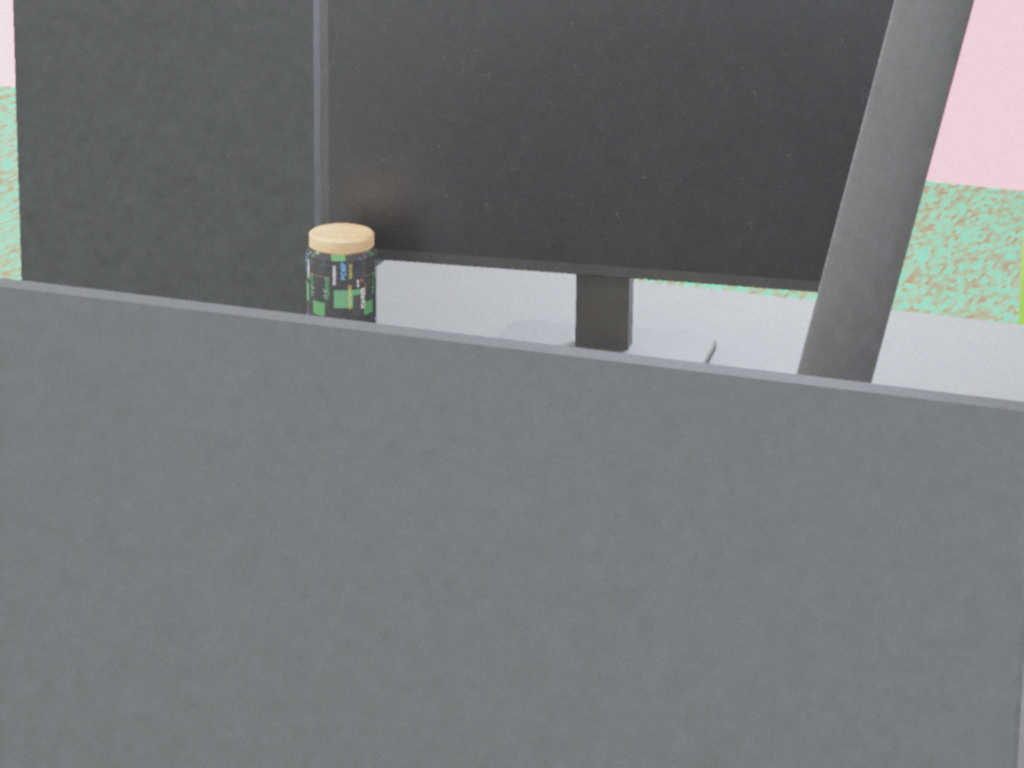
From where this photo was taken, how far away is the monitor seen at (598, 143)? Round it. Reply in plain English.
I'd say 3.7 metres.
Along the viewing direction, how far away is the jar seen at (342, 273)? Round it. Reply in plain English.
Looks like 3.7 metres.
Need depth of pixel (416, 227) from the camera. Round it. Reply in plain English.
Its depth is about 3.7 metres.
